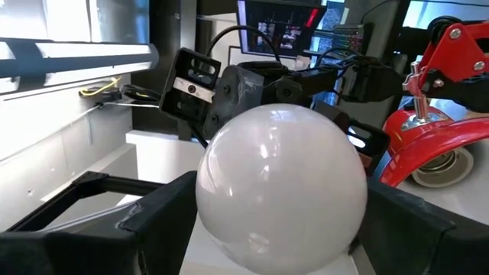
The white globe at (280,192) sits 3.3 cm from the gripper's fingertips.
